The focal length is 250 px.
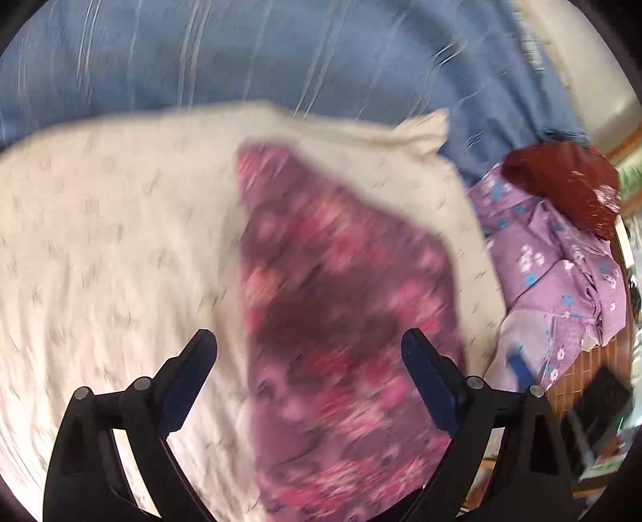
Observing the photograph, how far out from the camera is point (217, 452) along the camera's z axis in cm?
14.5

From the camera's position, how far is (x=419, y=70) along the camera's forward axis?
26.0 centimetres

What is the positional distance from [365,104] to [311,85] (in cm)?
8.6

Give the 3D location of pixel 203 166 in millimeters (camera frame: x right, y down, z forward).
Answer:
(-114, -103, 227)

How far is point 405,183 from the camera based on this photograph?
0.328m

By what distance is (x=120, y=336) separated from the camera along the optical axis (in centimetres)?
15.4

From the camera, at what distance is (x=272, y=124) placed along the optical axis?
0.942 ft

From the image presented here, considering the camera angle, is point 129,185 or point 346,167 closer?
point 129,185

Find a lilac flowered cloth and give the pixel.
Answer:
(554, 257)

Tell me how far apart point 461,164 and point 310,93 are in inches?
13.15

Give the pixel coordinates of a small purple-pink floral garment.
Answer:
(341,313)

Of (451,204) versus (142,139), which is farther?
(451,204)

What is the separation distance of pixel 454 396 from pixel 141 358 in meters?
0.205

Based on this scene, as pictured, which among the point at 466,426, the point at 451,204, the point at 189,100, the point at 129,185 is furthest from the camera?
the point at 451,204

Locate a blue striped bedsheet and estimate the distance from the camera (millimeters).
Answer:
[281, 60], 240 millimeters

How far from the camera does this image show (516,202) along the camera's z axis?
1.279 feet

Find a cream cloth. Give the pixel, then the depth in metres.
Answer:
(100, 249), 0.171 metres

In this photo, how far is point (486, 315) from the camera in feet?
1.021

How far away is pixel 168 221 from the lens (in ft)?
0.648

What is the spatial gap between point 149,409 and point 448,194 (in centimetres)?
43.0

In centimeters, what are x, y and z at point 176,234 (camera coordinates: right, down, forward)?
(-12.0, -2.6, 19.5)
